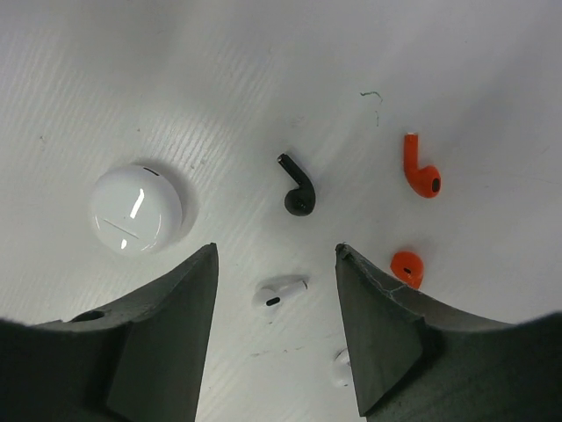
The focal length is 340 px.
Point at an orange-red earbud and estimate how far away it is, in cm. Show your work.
Location: (424, 180)
Opposite edges: (404, 142), (434, 196)
Size in pixels = √((434 - 404)² + (196 - 142)²) = 62 px
True size ≈ 2.9 cm
Distance = focal length × true size / size in pixels = 340 × 2.9 / 62 = 15.9 cm
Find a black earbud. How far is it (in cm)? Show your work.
Location: (299, 200)
Opposite edges: (294, 161), (302, 216)
Size in pixels = √((302 - 294)² + (216 - 161)²) = 56 px
True size ≈ 2.8 cm
Distance = focal length × true size / size in pixels = 340 × 2.8 / 56 = 17.0 cm
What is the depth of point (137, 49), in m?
0.17
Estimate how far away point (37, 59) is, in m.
0.18
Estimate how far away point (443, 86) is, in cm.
15.8
